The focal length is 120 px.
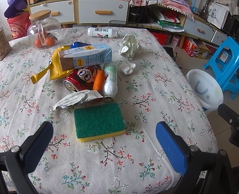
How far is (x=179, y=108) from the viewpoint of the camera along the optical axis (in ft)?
0.94

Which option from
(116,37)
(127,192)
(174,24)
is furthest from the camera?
(174,24)

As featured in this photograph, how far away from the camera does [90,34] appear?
1.355 feet

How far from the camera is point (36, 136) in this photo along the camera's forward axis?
0.07 m

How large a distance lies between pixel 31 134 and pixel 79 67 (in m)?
0.18

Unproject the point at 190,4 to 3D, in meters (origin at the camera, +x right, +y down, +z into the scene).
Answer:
(0.837, -0.979, 0.893)

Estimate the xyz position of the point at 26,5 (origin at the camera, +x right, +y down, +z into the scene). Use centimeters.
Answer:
(-71.9, -73.3, 54.8)

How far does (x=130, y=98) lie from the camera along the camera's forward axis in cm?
28.9

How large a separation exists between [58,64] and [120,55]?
0.20 meters

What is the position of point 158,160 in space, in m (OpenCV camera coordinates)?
(0.079, 0.124, 0.208)

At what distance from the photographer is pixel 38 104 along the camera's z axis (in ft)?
0.77

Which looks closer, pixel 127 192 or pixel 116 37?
pixel 127 192

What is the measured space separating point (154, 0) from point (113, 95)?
91.0cm

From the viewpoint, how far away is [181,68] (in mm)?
933

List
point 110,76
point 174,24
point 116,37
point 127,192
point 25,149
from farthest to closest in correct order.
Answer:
point 174,24 > point 116,37 > point 110,76 > point 127,192 > point 25,149

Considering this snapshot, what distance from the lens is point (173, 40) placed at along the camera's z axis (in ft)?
3.67

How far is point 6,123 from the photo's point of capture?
187 millimetres

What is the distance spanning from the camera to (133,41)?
1.111 feet

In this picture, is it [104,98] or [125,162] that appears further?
[104,98]

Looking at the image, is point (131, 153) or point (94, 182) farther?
point (131, 153)

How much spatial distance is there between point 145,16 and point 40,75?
35.85 inches

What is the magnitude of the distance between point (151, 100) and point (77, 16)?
83.4 cm

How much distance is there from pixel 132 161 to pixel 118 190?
0.200 ft
